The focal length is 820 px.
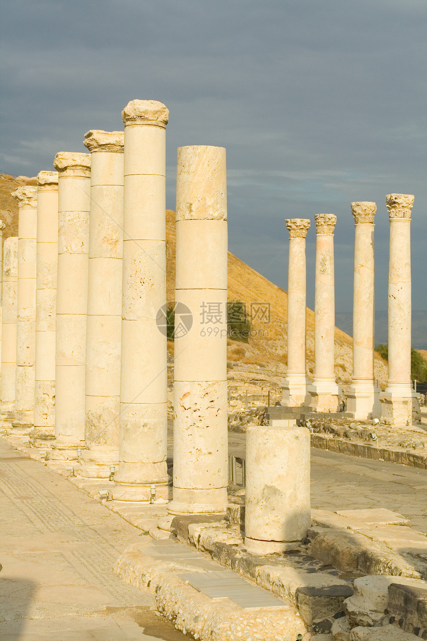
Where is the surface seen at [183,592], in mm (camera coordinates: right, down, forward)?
(-274, 2474, 7480)

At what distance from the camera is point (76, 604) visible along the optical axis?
779cm

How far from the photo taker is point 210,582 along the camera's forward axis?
7797mm

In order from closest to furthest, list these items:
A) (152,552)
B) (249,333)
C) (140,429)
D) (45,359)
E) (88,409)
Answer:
(152,552) → (140,429) → (88,409) → (45,359) → (249,333)

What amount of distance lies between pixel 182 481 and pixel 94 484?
4.15 m

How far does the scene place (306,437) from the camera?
28.7 ft

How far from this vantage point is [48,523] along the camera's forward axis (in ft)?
37.7

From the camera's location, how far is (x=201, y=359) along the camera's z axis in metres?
10.5

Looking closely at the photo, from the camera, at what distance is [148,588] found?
8.21m

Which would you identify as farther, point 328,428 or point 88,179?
point 328,428

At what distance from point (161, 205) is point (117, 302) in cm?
274

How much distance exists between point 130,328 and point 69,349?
485 cm

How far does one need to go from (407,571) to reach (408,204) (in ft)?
56.6

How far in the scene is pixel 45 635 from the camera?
692 centimetres

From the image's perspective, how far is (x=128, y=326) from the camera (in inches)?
496

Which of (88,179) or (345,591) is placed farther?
(88,179)

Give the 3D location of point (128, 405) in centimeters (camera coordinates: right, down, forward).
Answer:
(-132, 132, 1270)

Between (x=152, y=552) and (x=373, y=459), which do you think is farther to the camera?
(x=373, y=459)

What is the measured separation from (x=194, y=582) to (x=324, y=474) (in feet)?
32.5

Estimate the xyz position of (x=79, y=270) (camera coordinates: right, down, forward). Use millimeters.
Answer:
(-2770, -1033, 16984)

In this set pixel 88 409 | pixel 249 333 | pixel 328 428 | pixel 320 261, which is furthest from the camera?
pixel 249 333

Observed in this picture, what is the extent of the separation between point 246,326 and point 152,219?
6338 cm

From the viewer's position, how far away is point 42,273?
63.7ft
